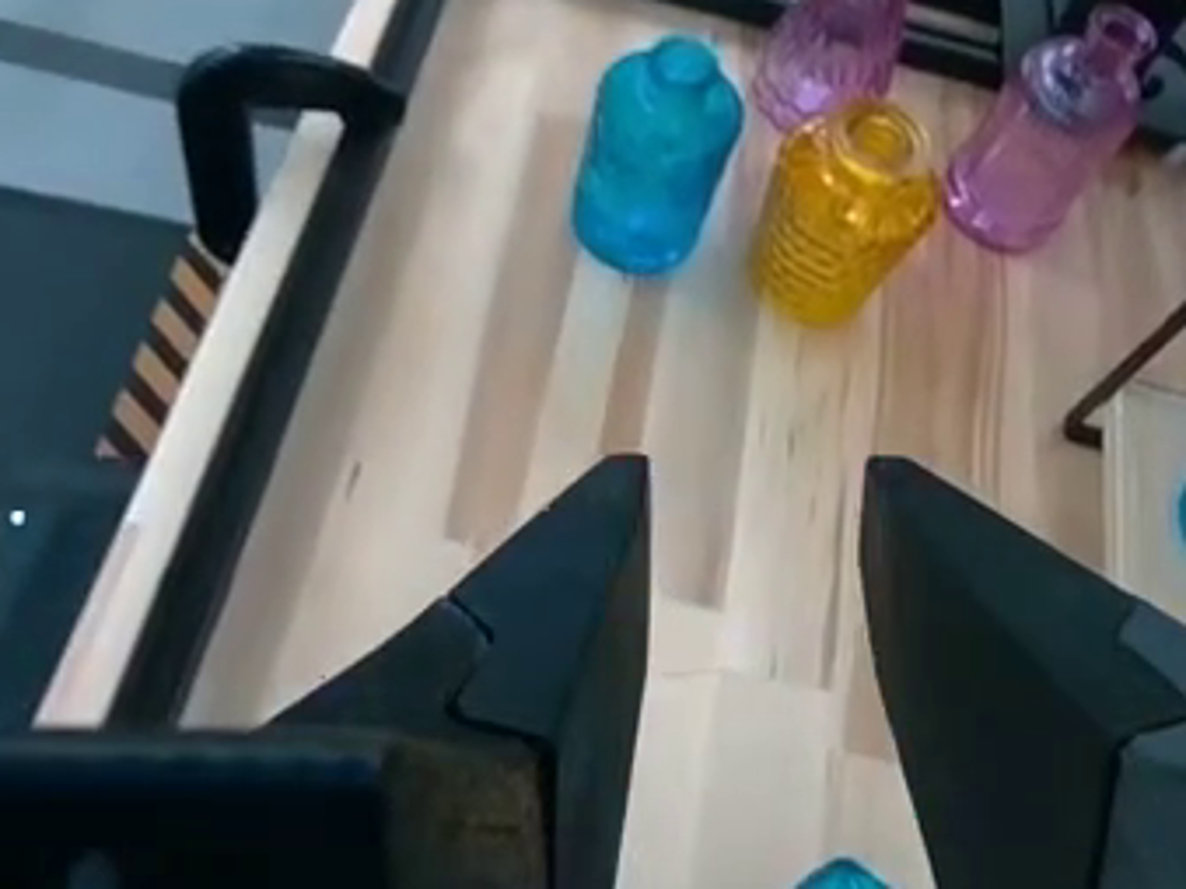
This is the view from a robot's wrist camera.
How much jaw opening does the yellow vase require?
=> Roughly 2.7 inches
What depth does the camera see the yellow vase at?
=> Roughly 18.3 inches
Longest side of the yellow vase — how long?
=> Roughly 4.1 inches
